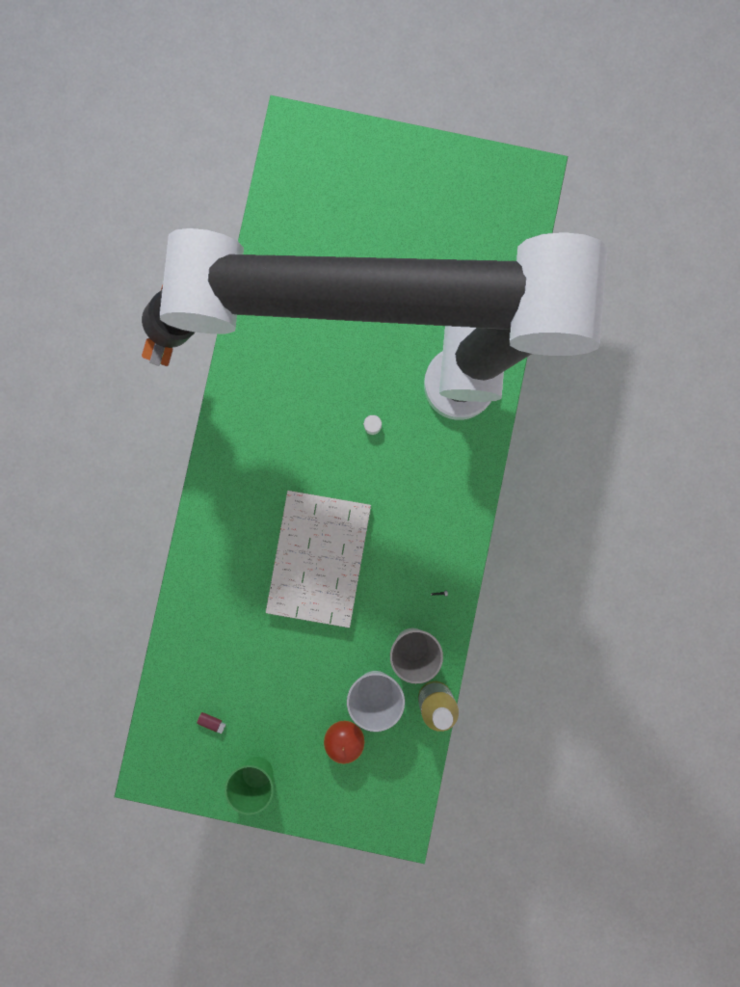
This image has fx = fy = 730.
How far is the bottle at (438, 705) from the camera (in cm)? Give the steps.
Actual span ≈ 5.4 cm
Edge pixels: (421, 711), (454, 700)
Apparent span = √((454 − 421)² + (711 − 700)²) = 35 px
Distance from the camera = focal length × actual span ÷ apparent span = 730 × 5.4 ÷ 35 = 112.6 cm
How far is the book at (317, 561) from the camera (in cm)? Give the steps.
Actual span ≈ 20.9 cm
Edge pixels: (307, 620), (329, 497)
Apparent span = √((329 − 307)² + (620 − 497)²) = 125 px
Distance from the camera = focal length × actual span ÷ apparent span = 730 × 20.9 ÷ 125 = 122.1 cm
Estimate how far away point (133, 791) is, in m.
1.237
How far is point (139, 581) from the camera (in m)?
1.906
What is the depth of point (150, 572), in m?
1.907
